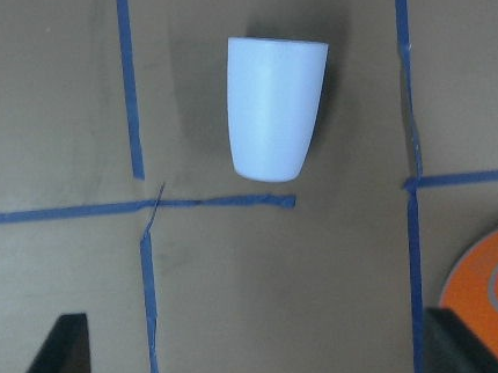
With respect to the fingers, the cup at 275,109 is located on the right.
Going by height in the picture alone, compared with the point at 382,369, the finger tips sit higher.
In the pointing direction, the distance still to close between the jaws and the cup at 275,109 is 24 centimetres.
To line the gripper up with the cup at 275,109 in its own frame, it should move 3 centimetres right and 5 centimetres up.
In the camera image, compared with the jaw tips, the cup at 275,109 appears higher.
